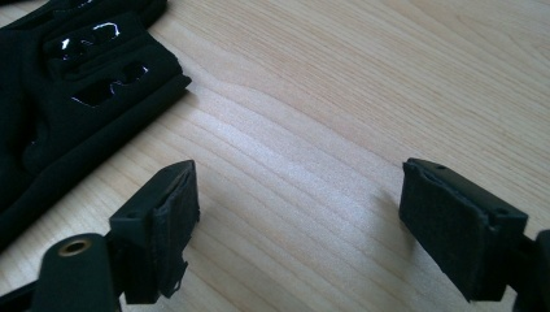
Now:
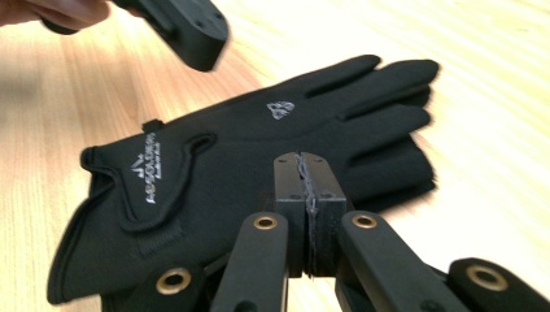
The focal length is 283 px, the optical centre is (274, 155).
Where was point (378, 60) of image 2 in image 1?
out of view
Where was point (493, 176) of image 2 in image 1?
[249, 15]
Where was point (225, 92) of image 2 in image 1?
out of view
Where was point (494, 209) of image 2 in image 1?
[247, 42]
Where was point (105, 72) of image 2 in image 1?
out of view
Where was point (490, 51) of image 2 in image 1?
out of view
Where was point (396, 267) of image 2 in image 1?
on the gripper
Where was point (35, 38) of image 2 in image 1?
out of view
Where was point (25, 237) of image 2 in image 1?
out of view
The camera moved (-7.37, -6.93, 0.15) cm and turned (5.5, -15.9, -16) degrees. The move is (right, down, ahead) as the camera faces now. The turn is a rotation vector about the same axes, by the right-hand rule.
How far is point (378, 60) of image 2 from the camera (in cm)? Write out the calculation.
In image 1: out of view, so can't triangulate
Depth by eye ≈ 18.1 cm
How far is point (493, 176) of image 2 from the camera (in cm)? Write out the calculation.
In image 1: (249, 15)
Lens distortion: small
Without the rotation = (249, 15) rotated by (-5.5, 15.9, 16) degrees = (363, 53)
Shift in x = 363 − 493 = -130 px
Pixels from centre = 363 − 274 = 89 px
Depth = (focal length × move right − pixels from centre × move ahead) ÷ shift = (283 × (-7.37) − 89 × 0.15) ÷ (-130) = (-2085.71 − 13.35) ÷ (-130) = -2099.06 ÷ (-130) = 16.1 cm
